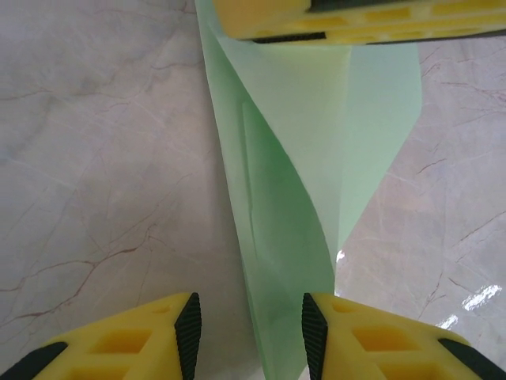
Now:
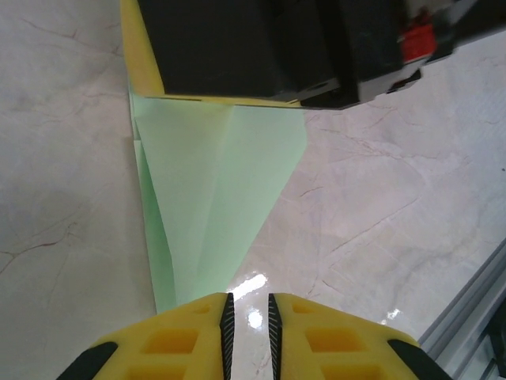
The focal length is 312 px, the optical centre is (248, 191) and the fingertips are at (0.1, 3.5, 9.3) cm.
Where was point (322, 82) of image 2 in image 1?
out of view
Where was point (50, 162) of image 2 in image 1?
[121, 154]
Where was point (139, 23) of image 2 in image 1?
out of view
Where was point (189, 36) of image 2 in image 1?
out of view
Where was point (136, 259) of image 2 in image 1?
[225, 262]
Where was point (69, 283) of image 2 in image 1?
[155, 294]
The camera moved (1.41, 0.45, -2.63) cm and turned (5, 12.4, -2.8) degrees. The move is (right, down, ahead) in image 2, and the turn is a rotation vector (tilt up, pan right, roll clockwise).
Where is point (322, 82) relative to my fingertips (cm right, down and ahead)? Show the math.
Same point in image 1: out of view, so can't triangulate
Depth ≈ 7.6 cm
Right of the camera = (x − centre x) × depth ÷ focal length = (322 − 248) × 7.6 ÷ 312 = 1.8 cm
Down from the camera = (y − centre y) × depth ÷ focal length = (82 − 191) × 7.6 ÷ 312 = -2.7 cm
Offset = (right, down, depth) − fingertips = (1.8, -2.7, 7.6) − (0.1, 3.5, 9.3) = (1.7, -6.2, -1.7) cm
Between the fingers? no
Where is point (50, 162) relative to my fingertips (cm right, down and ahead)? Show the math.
Same point in image 1: (121, 154)
Lens distortion: small, but there's too little parallax to triangulate reliably
Depth ≈ 10.8 cm
Right of the camera = (x − centre x) × depth ÷ focal length = (50 − 248) × 10.8 ÷ 312 = -6.9 cm
Down from the camera = (y − centre y) × depth ÷ focal length = (162 − 191) × 10.8 ÷ 312 = -1.0 cm
Offset = (right, down, depth) − fingertips = (-6.9, -1.0, 10.8) − (0.1, 3.5, 9.3) = (-7.0, -4.5, 1.5) cm
Between the fingers? no
